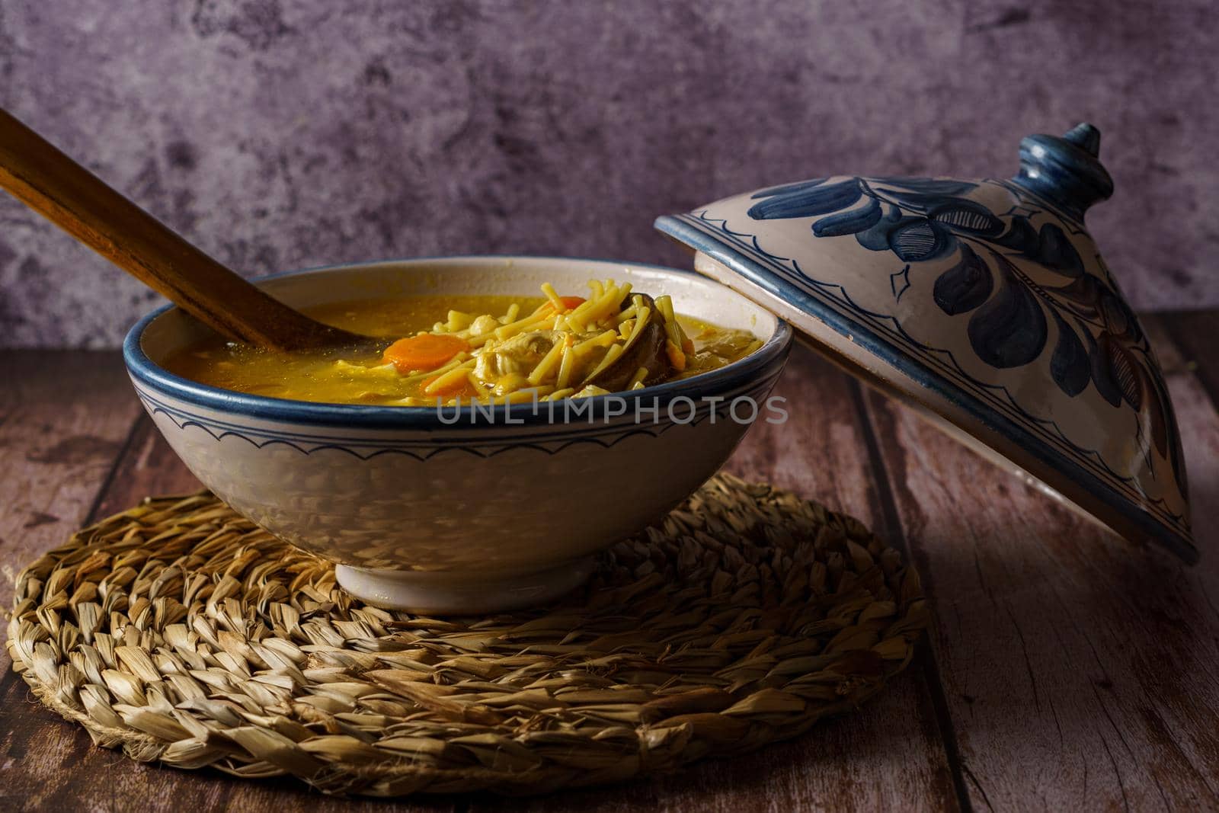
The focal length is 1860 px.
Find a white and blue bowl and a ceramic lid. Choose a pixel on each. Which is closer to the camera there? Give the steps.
White and blue bowl: pixel (460, 467), depth ≈ 64.4 cm
Ceramic lid: pixel (974, 318), depth ≈ 71.6 cm
Compare the depths: 64.4 < 71.6
Closer to the camera: white and blue bowl
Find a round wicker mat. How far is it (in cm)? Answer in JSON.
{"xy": [462, 686], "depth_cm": 67.5}
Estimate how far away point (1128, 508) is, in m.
0.715
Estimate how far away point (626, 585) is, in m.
0.757
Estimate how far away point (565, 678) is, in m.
0.679
